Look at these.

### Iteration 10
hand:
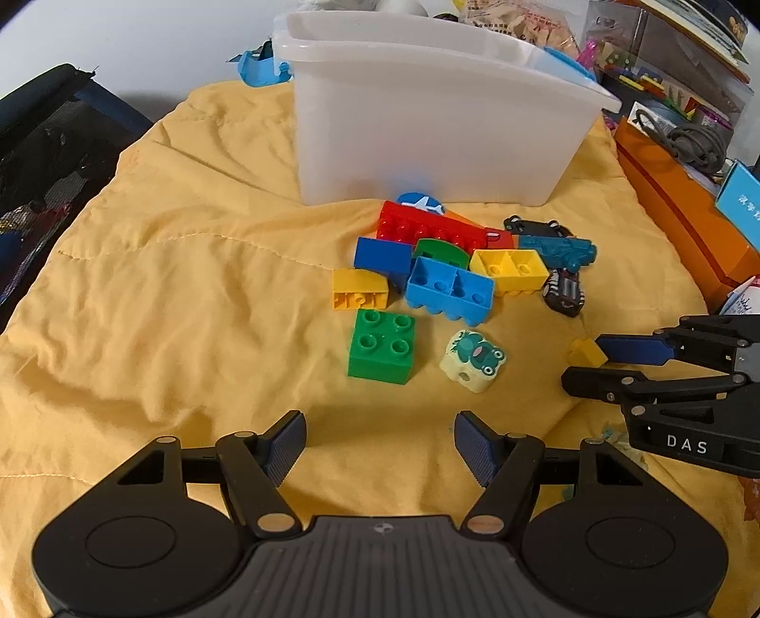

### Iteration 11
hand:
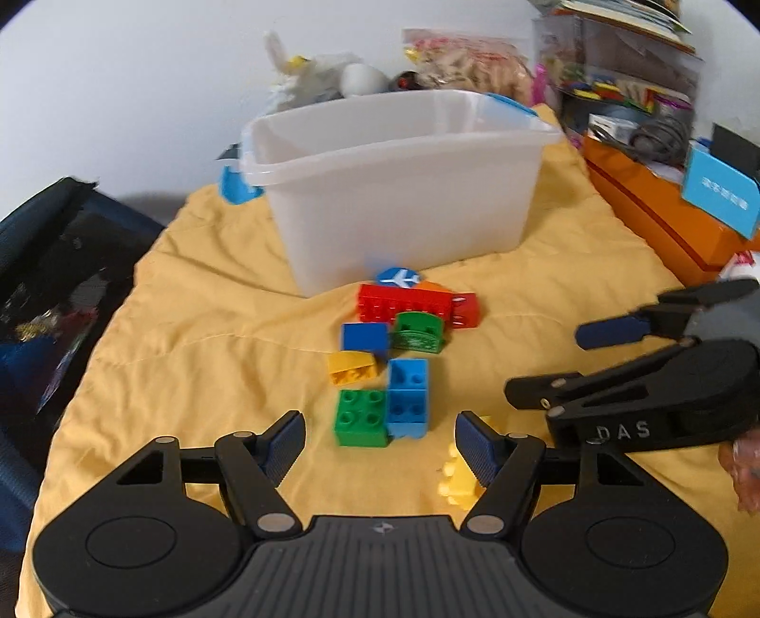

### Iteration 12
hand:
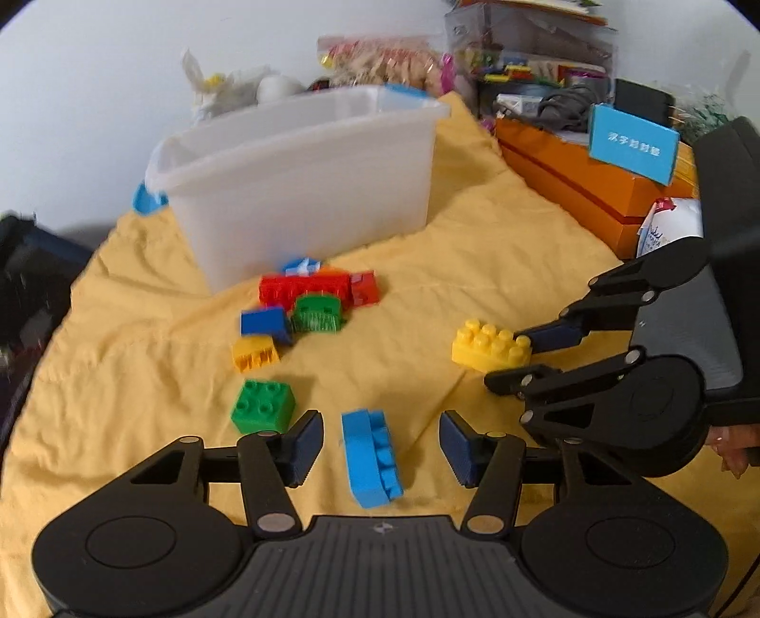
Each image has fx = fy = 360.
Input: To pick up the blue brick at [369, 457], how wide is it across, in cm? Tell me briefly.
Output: Around 2.3 centimetres, I'd say.
